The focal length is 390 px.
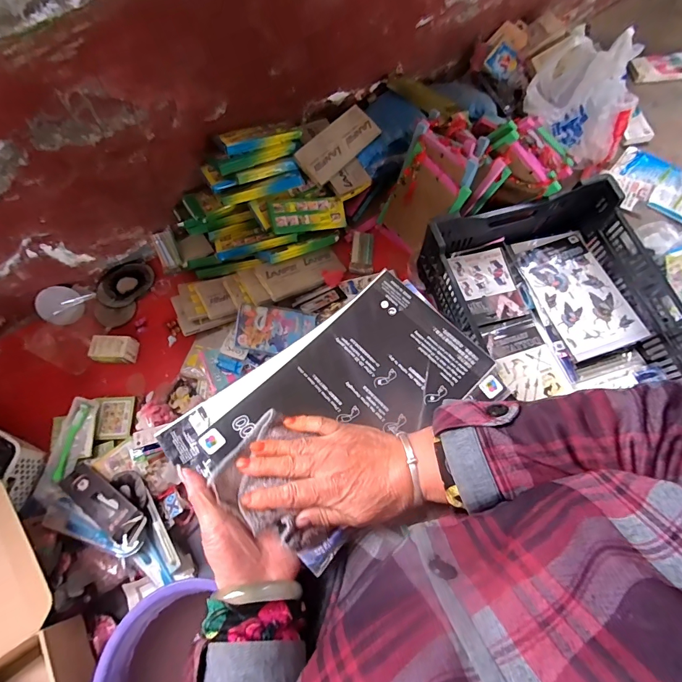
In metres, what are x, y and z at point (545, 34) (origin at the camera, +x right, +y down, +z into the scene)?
(0.563, -0.844, 1.065)

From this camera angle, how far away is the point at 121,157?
2.474ft

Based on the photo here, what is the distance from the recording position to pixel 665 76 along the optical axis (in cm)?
116.6

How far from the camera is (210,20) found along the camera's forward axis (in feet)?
2.167

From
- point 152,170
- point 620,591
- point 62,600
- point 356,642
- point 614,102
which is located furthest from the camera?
point 614,102

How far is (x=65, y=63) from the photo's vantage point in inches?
23.13

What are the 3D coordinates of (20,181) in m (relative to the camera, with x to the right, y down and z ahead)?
(-0.567, -0.283, 0.684)

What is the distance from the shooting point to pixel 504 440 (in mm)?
304

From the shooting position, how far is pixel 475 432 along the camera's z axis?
0.313 metres

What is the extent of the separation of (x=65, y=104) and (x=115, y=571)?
2.668ft

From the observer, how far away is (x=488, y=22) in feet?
3.456

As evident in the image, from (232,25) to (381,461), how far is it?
2.564ft

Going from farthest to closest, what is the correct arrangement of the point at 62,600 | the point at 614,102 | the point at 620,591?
the point at 614,102 → the point at 62,600 → the point at 620,591

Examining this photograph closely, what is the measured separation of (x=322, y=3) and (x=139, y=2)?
0.345m

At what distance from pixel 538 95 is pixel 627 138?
14.89 inches

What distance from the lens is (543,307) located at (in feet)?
2.763

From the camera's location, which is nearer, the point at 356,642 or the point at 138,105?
the point at 356,642

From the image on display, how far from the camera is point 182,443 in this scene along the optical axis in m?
0.386

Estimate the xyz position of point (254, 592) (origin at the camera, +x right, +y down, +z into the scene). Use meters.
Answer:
(-0.069, 0.202, 0.309)

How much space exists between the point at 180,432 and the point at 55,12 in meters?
0.618

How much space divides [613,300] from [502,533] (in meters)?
0.775

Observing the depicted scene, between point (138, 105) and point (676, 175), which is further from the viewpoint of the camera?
point (676, 175)

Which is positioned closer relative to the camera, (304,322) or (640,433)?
(640,433)
